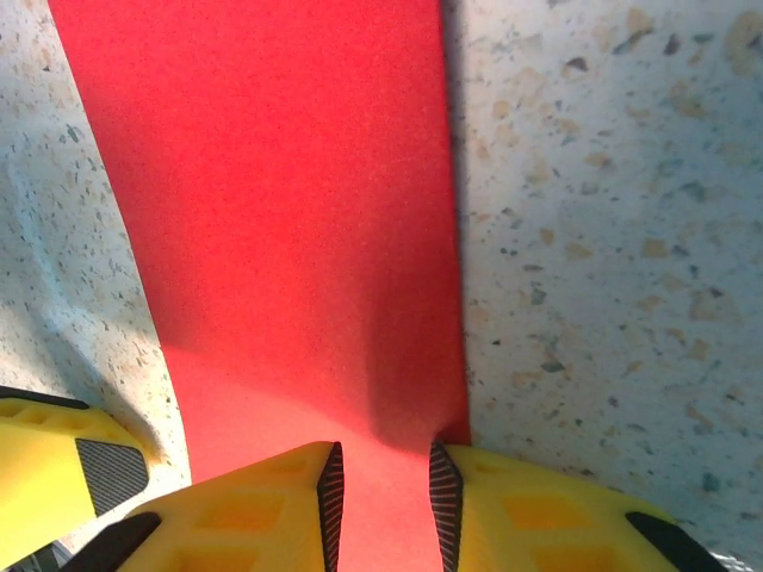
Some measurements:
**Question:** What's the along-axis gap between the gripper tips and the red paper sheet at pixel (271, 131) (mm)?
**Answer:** 21 mm

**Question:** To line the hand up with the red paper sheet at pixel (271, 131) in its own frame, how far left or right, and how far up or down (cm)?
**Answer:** 2.2 cm to the left, then 6.1 cm up

